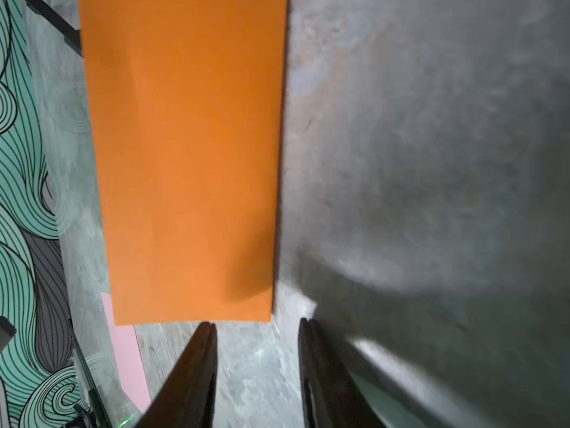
### Which half of the photo, right or left, would you crop off to get rid of the part of the pink paper @ [134, 384]?
Left.

### Does the part of the pink paper @ [134, 384] lie within pixel columns width / 2 to width?
No.

### Suppose a robot must pull the orange paper @ [182, 18], not push it, so it lines up with the image centre. Which side of the orange paper @ [182, 18] should the gripper hold, right or left?
Right.

### Panning which way, right or left, would carry the orange paper @ [182, 18] out of view before it ever reaches the centre?
Right.

